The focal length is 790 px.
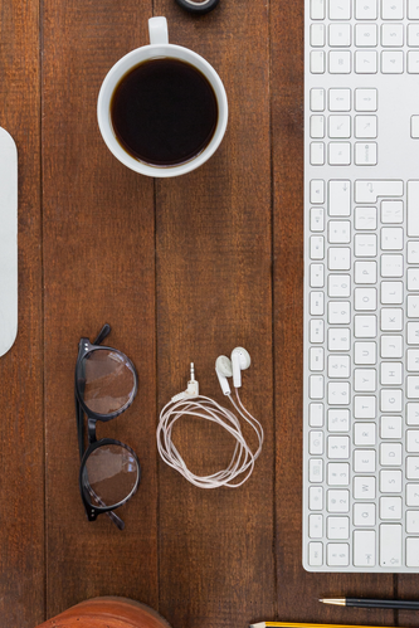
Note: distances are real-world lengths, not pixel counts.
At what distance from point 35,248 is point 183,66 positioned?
243 mm

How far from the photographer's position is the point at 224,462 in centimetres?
82

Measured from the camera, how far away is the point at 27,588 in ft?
2.72

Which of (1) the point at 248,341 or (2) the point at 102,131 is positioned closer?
(2) the point at 102,131

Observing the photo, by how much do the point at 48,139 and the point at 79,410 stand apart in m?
0.28

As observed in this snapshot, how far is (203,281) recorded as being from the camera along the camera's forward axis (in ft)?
2.64

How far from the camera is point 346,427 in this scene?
771 mm

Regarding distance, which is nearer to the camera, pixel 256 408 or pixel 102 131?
pixel 102 131

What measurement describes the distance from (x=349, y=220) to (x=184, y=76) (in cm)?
21

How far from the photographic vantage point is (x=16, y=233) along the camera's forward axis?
2.60 feet

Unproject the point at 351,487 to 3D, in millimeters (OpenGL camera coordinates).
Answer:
(134, -164, -776)

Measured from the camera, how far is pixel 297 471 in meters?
0.82

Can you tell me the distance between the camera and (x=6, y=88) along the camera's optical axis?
0.79 metres

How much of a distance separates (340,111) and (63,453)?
44 cm

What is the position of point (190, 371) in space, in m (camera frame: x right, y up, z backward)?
(-0.02, -0.06, -0.80)

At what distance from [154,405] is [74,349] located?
100mm

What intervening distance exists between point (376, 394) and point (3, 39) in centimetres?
52

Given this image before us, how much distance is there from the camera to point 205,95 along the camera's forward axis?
70 cm

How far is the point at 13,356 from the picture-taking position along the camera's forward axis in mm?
809

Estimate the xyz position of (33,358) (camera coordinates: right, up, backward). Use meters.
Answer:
(-0.18, -0.04, -0.81)
